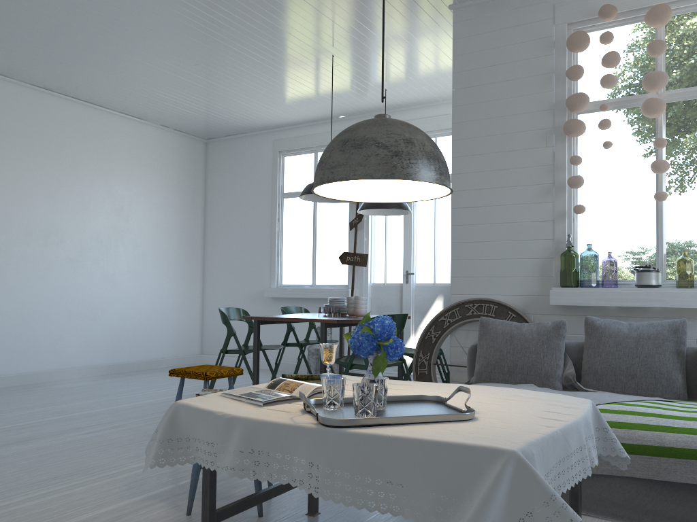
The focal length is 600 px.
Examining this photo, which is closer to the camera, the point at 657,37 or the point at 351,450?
the point at 351,450

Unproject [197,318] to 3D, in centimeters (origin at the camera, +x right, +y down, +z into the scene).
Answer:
(-245, 76, 980)

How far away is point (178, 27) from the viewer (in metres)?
5.76

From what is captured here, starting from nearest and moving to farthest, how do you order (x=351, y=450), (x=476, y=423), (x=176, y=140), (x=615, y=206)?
(x=351, y=450), (x=476, y=423), (x=615, y=206), (x=176, y=140)

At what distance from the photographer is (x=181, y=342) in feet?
31.1

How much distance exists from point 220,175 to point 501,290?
6122mm

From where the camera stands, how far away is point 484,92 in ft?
16.7

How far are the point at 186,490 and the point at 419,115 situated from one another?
590cm

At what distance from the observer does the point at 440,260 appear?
782 centimetres

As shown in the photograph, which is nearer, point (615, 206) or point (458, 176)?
point (615, 206)

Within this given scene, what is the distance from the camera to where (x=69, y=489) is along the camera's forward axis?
3.49m

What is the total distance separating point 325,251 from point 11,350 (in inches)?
165

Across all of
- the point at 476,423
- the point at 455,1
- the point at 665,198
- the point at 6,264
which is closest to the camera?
the point at 476,423

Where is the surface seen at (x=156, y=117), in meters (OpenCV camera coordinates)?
(-2.77, -2.24, 8.73)

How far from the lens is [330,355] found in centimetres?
279

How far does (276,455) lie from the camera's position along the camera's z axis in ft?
6.83

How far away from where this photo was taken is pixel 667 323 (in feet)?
12.9

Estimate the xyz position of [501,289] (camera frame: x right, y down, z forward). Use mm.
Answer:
(1253, 147, 4947)

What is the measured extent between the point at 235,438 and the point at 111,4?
4.64 m

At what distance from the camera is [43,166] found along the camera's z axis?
757 centimetres

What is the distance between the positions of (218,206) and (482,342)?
6.41m

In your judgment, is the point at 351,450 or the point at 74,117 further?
the point at 74,117

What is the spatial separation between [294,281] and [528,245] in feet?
15.6
